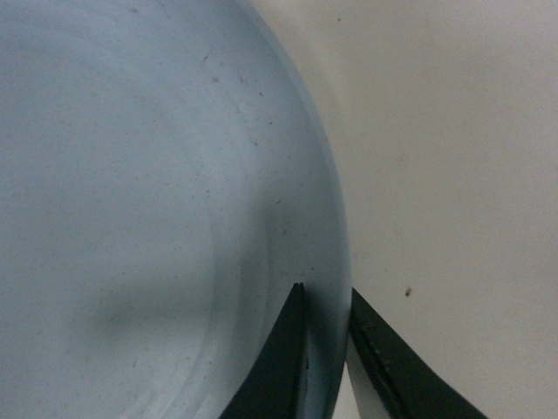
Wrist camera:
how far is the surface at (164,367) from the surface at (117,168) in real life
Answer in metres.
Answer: 0.065
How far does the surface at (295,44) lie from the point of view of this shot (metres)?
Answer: 0.132
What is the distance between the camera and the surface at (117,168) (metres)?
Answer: 0.113
